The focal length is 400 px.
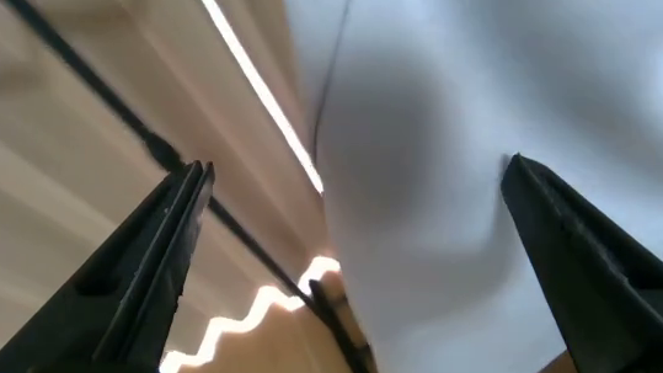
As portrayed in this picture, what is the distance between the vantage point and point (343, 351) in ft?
3.984

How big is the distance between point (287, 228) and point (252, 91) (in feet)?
1.638

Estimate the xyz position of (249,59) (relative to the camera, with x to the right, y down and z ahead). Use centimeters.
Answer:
(-15.0, -22.9, 72.6)

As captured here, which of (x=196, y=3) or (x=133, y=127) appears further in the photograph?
(x=196, y=3)

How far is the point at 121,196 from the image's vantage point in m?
0.801

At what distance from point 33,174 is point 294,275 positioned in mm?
785

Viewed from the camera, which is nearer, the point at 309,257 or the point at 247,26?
the point at 247,26

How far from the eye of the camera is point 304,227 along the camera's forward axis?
3.860 feet

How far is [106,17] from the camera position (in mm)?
623

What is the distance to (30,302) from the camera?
862mm

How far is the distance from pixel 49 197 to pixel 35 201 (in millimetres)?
42

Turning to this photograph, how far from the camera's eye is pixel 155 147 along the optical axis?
556mm

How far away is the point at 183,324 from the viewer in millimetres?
1217

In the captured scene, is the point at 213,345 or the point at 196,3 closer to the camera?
the point at 196,3

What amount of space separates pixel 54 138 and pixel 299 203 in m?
0.569

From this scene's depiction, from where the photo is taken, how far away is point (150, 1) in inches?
24.43

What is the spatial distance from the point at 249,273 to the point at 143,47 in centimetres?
73.6

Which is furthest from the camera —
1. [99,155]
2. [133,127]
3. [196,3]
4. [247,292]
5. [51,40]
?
[247,292]

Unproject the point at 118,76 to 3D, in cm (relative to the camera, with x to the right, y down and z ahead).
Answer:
(-35.7, -18.4, 66.8)

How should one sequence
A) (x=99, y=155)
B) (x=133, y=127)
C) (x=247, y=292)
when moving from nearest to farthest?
(x=133, y=127) < (x=99, y=155) < (x=247, y=292)

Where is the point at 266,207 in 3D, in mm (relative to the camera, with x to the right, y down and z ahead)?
(-175, 55, 1066)

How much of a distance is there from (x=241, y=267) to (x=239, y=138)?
468 millimetres

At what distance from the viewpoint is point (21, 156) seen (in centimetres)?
63.9
